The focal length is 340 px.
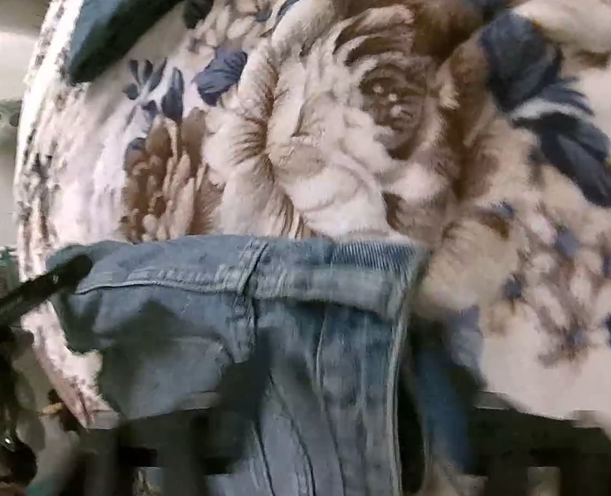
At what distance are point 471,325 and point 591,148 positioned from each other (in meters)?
0.078

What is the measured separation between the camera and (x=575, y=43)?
0.073 m

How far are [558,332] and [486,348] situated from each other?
1.10 inches

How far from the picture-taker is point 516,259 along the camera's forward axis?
0.318 ft

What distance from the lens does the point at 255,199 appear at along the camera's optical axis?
0.528ft

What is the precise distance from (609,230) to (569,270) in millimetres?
21

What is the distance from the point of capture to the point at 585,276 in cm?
8.4

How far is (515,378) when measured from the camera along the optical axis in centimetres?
9.9

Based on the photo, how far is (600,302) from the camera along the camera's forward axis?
8.1 centimetres

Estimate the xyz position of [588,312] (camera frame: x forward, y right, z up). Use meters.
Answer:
(0.084, 0.097, -0.023)

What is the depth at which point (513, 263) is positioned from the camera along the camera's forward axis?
0.098 meters

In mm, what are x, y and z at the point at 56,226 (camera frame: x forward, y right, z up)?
(399, -377, 32)

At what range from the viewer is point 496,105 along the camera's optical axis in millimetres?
98

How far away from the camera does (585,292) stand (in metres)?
0.084

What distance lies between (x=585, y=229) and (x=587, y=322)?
3.3 cm

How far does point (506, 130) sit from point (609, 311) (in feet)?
0.246

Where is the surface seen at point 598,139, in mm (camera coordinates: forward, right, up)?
(76, 98, 38)
